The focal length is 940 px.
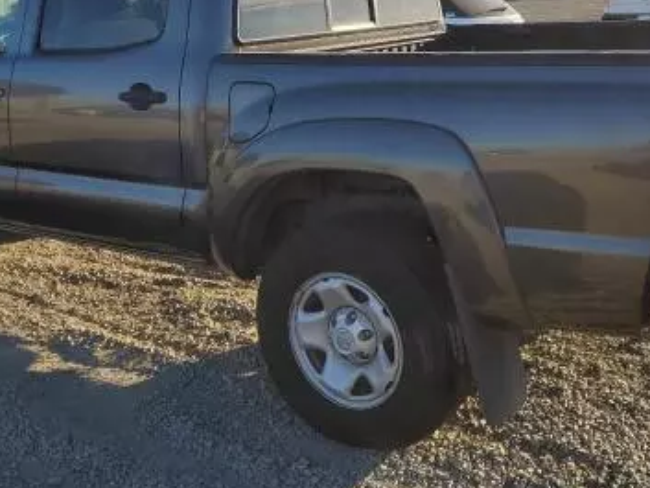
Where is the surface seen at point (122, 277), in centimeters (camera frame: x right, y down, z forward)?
(-119, 19, 560)

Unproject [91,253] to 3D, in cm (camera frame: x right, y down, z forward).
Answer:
(-151, 6, 611)

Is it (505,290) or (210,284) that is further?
(210,284)

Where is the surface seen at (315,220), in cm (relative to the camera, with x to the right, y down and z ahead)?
(-3, -9, 348)

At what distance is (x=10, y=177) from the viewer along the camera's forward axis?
453 cm

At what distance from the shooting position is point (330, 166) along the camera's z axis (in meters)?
3.27

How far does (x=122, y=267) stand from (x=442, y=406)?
118 inches

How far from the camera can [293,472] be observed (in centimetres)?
339

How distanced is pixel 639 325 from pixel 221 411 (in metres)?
1.73

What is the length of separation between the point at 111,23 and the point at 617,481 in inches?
108

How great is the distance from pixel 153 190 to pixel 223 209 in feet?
1.51

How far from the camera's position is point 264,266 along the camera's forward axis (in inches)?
146

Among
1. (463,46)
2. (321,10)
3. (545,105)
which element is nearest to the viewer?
(545,105)

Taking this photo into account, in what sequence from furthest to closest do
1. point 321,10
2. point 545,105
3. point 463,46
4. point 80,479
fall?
point 463,46 → point 321,10 → point 80,479 → point 545,105

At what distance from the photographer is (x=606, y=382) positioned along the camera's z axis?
395cm

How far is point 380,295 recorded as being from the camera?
3.29 m

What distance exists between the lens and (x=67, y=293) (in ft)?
17.5

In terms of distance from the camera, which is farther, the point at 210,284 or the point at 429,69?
the point at 210,284

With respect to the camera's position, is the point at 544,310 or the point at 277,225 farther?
the point at 277,225

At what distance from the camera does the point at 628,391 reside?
12.6ft

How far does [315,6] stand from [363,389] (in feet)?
5.79

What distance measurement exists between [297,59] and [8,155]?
72.6 inches

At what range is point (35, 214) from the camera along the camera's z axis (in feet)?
14.7
